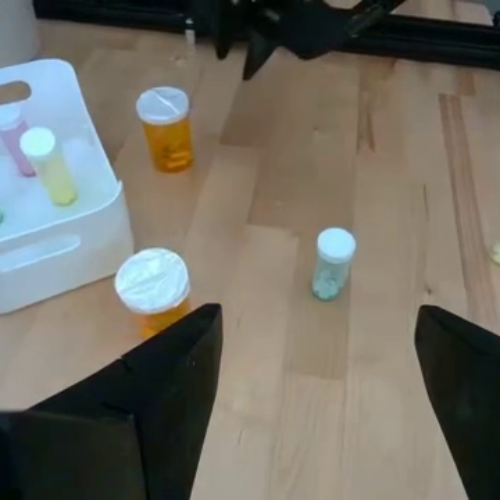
### In top-left-origin pixel coordinates, is the y of the orange bottle @ <164, 102> minus the y of the white cap @ <152, 282> positive or negative?
[A] negative
[B] positive
[A]

### To group a napkin with the orange bottle @ <164, 102>, which side of the photo, left or right, should it be placed on?
[A] right
[B] left
[B]

